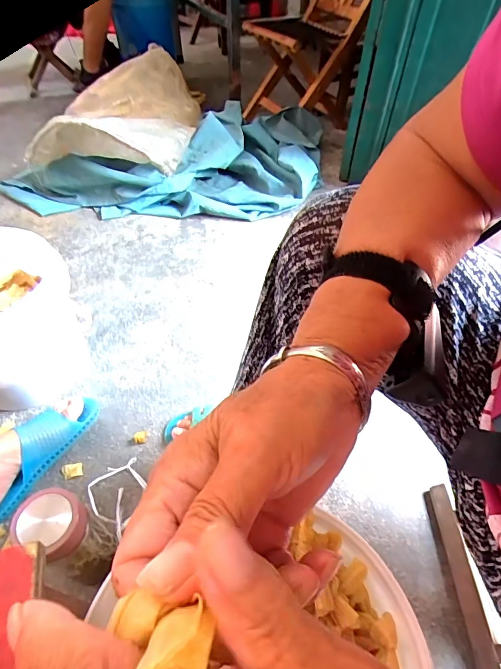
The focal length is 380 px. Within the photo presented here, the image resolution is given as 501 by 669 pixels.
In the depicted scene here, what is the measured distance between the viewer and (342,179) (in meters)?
1.25

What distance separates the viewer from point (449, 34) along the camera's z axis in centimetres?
92.8

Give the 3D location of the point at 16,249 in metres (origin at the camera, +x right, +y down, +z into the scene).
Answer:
(-0.406, -0.148, 0.669)

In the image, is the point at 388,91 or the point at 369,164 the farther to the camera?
the point at 369,164

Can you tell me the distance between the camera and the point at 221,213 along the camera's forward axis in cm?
106.3

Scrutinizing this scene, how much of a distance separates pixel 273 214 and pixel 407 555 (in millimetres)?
859

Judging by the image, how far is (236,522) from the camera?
0.13 m

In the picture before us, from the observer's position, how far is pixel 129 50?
1.57 metres

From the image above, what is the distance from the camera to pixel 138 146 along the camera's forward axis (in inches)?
37.31

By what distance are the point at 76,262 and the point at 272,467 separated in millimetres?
923

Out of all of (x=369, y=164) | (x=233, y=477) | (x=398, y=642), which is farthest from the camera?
(x=369, y=164)

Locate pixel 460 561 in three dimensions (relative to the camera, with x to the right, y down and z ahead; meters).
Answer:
(0.287, 0.310, 0.525)

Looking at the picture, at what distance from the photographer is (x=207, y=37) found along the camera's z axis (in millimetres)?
2102

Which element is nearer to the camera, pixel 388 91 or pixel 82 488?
pixel 82 488

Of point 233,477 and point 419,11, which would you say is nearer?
point 233,477

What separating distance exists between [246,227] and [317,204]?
78.4cm

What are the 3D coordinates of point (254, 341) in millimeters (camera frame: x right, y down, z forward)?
(5, 8, 429)

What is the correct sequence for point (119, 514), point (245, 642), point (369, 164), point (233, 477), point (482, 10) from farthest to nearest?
point (369, 164), point (482, 10), point (119, 514), point (233, 477), point (245, 642)

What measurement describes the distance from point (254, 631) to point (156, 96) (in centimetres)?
147.1

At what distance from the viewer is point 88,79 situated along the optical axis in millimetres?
1549

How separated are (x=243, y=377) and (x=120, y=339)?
1.353ft

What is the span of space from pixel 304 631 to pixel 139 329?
75.8 centimetres

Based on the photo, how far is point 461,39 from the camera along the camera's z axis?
94.0 cm
